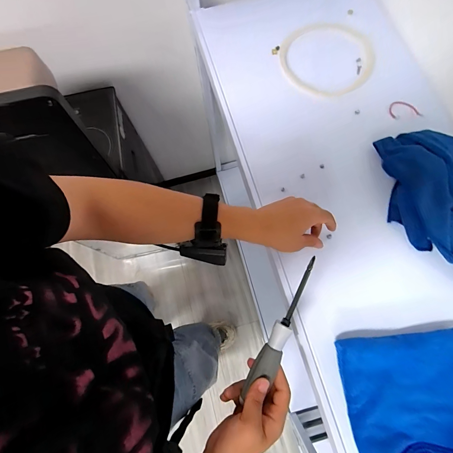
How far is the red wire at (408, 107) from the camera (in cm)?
52.1
